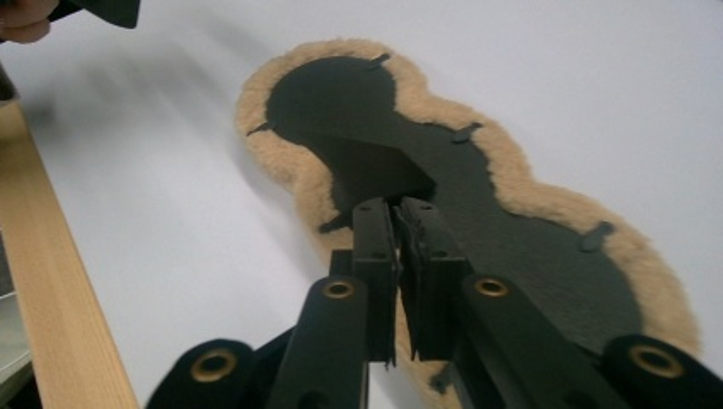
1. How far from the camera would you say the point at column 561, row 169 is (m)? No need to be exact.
Around 0.23m.
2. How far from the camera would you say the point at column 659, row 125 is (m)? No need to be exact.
Around 0.24m.
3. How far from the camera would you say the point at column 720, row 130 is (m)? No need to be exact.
Around 0.24m.
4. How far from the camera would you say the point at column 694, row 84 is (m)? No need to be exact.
Around 0.26m.
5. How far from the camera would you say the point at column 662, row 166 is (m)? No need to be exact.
Around 0.23m.
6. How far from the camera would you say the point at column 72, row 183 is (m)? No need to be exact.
Around 0.26m.
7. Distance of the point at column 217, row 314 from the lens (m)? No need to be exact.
Around 0.20m.
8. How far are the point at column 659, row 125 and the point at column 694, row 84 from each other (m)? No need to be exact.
Around 0.05m.
